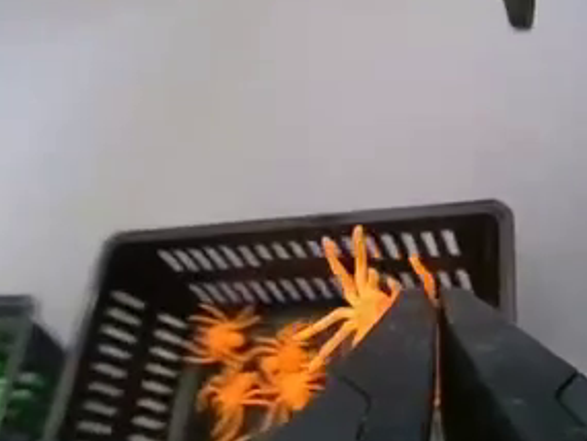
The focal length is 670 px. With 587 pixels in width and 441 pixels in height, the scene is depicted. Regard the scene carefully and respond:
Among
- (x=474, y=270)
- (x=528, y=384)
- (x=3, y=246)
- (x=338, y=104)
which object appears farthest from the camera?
(x=3, y=246)

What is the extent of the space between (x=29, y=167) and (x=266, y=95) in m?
0.148

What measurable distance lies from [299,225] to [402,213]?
37mm

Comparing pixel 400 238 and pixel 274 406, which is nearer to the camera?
pixel 400 238

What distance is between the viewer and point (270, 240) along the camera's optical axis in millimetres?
242

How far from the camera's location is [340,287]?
0.829 feet

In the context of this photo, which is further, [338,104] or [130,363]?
[338,104]

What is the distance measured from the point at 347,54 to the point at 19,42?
24.6 cm

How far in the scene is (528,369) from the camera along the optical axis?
2.90 inches

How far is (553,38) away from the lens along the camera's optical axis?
29.3 cm

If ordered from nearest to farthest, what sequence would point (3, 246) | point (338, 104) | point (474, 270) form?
point (474, 270) < point (338, 104) < point (3, 246)

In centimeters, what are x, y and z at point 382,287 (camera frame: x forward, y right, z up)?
(24.4, 3.3, -2.4)

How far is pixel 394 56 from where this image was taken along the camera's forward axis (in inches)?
12.80

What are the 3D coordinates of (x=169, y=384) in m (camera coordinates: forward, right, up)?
(0.269, -0.048, -0.064)

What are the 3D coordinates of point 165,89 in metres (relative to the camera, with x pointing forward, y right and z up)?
(0.379, -0.071, 0.073)

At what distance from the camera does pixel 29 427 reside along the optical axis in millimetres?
252

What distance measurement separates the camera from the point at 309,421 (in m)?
0.065

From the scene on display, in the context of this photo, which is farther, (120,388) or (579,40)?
(579,40)

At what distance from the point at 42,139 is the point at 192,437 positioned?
21.8 cm

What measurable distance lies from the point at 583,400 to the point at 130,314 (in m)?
0.213

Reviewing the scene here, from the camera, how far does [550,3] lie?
0.994 feet

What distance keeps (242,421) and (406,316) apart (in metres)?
0.183

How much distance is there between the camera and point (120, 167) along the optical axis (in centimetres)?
36.3
